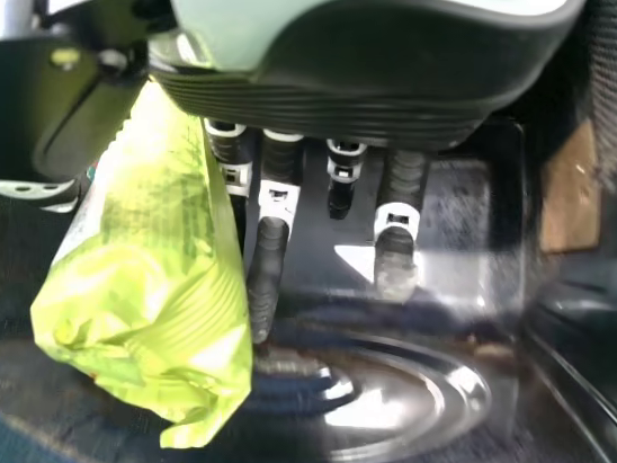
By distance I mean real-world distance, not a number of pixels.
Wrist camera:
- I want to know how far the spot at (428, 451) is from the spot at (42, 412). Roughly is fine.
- ~145 mm
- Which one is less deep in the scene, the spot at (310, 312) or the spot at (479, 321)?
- the spot at (479, 321)
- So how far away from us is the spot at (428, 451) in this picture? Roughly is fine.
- ~132 mm
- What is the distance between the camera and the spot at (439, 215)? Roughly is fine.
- ~361 mm
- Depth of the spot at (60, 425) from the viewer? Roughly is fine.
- ~122 mm
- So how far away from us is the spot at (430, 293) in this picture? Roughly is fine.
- ~357 mm
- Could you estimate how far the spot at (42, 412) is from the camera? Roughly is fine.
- ~128 mm
